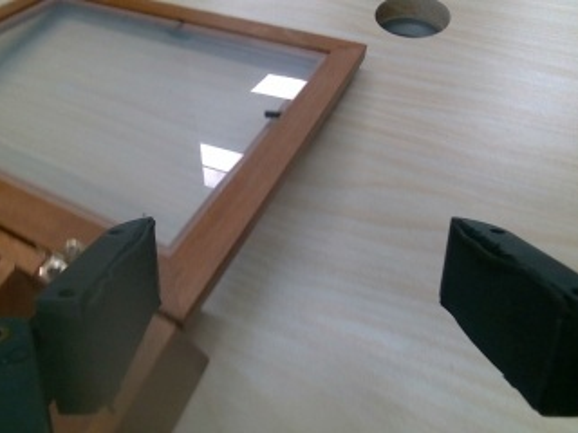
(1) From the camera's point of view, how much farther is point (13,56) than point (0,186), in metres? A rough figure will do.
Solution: 0.12 m
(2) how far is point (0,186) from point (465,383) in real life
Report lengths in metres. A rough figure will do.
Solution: 0.20 m
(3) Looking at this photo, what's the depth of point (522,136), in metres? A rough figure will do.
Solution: 0.22 m
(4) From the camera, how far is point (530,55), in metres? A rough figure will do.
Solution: 0.25 m
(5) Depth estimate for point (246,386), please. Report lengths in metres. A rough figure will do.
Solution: 0.16 m
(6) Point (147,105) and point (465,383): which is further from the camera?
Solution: point (147,105)
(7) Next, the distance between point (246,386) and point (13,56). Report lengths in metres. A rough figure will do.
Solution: 0.29 m
